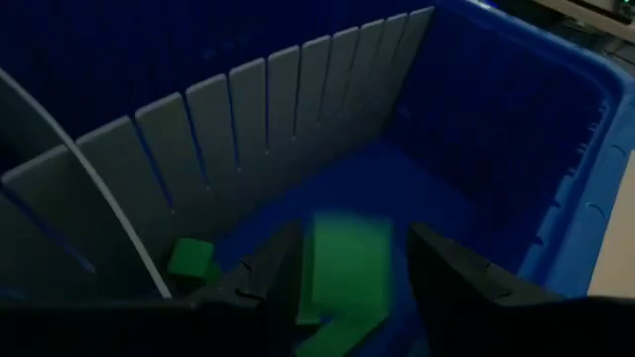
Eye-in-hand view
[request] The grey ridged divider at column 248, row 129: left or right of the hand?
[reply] Relative to the end effector, the grey ridged divider at column 248, row 129 falls on the left.
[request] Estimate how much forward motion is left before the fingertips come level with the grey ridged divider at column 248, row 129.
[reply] Measured along the approach axis, the fingertips are short of the grey ridged divider at column 248, row 129 by 14.6 cm.
